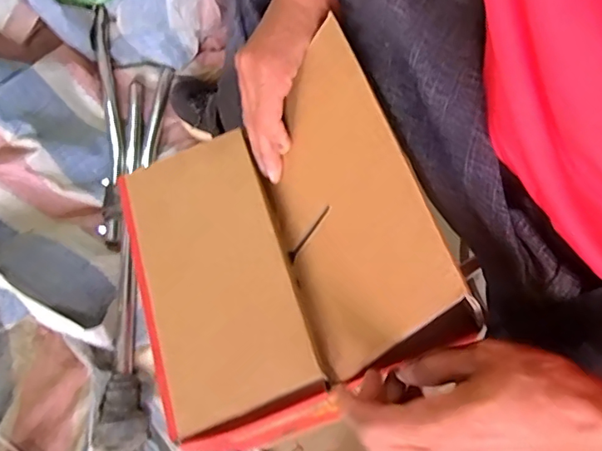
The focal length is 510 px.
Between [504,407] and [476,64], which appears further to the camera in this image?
[476,64]

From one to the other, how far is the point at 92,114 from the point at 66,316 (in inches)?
13.40

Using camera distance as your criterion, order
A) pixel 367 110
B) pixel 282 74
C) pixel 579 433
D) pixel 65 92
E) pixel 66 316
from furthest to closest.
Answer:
pixel 65 92 > pixel 66 316 > pixel 282 74 > pixel 367 110 > pixel 579 433

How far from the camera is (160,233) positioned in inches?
18.42

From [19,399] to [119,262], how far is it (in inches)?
8.29

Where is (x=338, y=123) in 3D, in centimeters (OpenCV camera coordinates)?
(2.9, -7.7, 37.9)

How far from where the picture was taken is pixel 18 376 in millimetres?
758

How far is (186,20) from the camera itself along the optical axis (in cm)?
80.7

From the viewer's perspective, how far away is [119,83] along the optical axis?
91.3cm

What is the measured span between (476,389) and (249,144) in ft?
0.967

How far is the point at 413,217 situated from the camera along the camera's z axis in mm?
321

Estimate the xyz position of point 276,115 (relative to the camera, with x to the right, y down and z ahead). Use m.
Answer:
(-0.018, -0.089, 0.414)

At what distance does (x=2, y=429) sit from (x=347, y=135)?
622 millimetres

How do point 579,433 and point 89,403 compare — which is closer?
point 579,433

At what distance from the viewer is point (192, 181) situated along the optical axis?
0.477 m

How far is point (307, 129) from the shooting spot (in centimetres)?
40.7

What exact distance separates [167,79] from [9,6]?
0.251 meters

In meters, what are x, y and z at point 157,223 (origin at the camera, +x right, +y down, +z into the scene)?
(-0.124, -0.002, 0.468)

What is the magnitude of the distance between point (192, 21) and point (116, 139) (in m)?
0.227

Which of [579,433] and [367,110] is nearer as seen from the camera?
[579,433]

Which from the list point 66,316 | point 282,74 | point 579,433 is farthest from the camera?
point 66,316

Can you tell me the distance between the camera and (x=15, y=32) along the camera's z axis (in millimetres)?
910

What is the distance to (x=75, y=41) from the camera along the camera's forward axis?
924 mm
